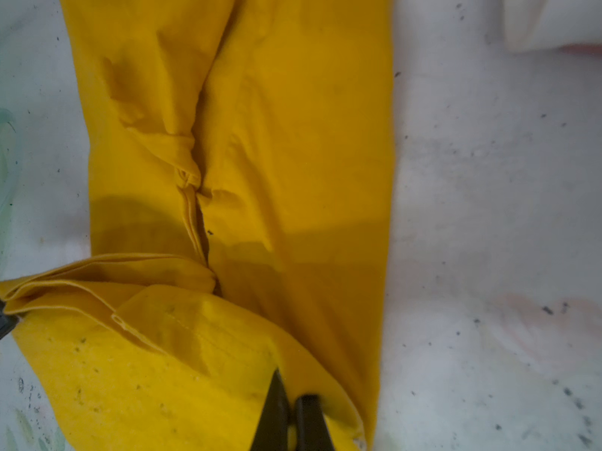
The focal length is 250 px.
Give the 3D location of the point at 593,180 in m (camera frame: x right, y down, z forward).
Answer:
(0.108, -0.015, 0.099)

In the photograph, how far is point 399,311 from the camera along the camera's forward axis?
0.123m

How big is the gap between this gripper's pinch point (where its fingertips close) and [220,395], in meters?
0.044

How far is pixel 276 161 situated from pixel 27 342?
18.1 cm

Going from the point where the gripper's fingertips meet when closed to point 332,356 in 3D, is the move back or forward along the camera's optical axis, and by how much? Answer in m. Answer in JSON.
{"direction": "forward", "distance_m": 0.031}

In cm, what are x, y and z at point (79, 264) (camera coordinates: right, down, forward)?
(-11.9, 2.0, 13.1)

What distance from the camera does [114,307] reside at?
0.376 ft

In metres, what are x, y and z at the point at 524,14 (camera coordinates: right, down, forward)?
(0.075, -0.067, 0.092)

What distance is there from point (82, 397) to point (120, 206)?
0.116 metres

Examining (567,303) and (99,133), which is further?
(99,133)

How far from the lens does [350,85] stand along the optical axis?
120 millimetres

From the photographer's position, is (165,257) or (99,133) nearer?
(165,257)

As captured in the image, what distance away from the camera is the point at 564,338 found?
0.102m

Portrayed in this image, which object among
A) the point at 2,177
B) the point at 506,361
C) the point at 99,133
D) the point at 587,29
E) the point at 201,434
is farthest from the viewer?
the point at 2,177

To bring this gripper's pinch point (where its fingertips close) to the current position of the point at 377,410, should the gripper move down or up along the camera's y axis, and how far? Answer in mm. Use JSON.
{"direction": "down", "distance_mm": 33}

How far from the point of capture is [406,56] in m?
0.118

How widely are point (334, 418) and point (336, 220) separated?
0.077 metres

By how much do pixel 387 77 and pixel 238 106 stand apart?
0.247 ft

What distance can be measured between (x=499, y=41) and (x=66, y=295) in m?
0.224

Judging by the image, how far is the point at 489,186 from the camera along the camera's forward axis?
0.359ft

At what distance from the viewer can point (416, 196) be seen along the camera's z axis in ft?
0.389

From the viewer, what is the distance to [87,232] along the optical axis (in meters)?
0.206

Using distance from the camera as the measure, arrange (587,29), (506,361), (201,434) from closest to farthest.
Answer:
1. (587,29)
2. (506,361)
3. (201,434)

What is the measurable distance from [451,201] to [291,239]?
7.5 centimetres

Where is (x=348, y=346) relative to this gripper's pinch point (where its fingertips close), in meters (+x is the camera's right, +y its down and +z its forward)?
(0.028, 0.001, 0.032)

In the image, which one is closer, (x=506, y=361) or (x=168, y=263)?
(x=506, y=361)

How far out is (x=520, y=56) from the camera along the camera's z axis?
0.105 m
